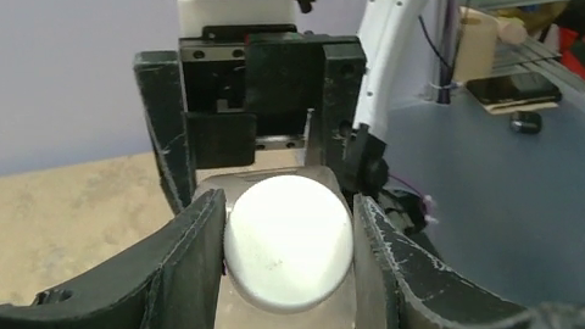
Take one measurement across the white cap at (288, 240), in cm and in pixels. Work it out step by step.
Actual span ≈ 3.8 cm
Edge pixels: (288, 176), (288, 312)
Apparent span = 312 − 176 = 136 px
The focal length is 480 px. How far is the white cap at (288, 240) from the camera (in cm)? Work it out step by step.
Distance from the camera = focal length × actual span ÷ apparent span = 480 × 3.8 ÷ 136 = 13.4 cm
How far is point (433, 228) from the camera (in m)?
0.601
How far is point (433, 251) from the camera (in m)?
0.567
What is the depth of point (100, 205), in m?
0.685
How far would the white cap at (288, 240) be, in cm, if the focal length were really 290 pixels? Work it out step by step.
Distance from the camera = focal length × actual span ÷ apparent span = 290 × 3.8 ÷ 136 = 8.1 cm
